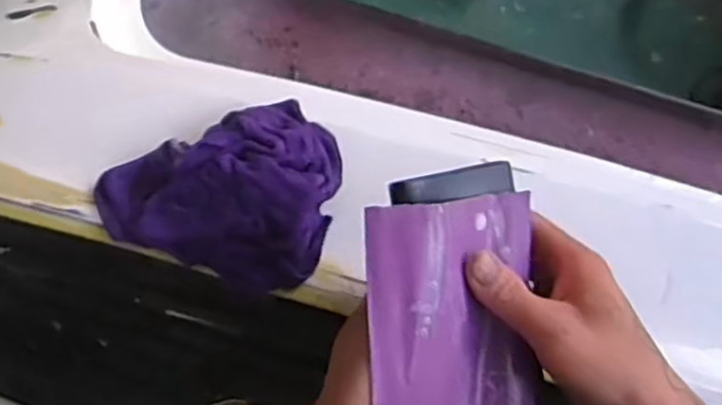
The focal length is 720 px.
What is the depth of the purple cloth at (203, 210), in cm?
53.4
